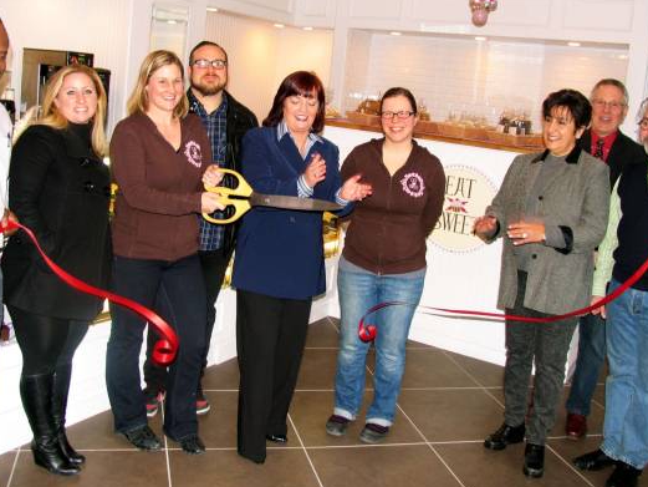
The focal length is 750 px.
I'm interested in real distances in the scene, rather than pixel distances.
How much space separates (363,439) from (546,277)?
3.47ft

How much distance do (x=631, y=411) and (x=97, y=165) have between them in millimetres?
2312

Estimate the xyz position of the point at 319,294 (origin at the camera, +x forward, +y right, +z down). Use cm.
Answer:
(299, -2, 20)

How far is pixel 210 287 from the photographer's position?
326cm

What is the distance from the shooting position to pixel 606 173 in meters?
2.97

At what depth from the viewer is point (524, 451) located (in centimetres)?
332

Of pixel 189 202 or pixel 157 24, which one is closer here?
pixel 189 202

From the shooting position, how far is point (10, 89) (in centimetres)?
511

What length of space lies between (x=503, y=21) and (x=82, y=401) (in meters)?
5.31

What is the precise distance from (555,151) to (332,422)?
150 cm

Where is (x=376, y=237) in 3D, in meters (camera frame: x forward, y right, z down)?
(3.11, 0.22, -0.03)

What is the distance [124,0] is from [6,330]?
3.52 metres

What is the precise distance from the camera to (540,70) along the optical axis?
7.53 metres

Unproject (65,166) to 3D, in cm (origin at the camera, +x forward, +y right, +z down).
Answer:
(247, -85, -25)

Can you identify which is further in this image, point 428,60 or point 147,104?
point 428,60

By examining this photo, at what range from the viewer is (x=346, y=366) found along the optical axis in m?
3.33

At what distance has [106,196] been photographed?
8.58 ft

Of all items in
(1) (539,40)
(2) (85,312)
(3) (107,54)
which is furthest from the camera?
(1) (539,40)

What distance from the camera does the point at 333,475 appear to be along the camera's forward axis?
9.75 ft

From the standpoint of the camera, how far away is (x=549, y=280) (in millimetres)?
2978

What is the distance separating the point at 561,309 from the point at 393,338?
0.70 m

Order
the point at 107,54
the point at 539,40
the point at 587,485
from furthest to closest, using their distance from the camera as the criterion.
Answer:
the point at 539,40, the point at 107,54, the point at 587,485

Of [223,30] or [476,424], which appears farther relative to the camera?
[223,30]
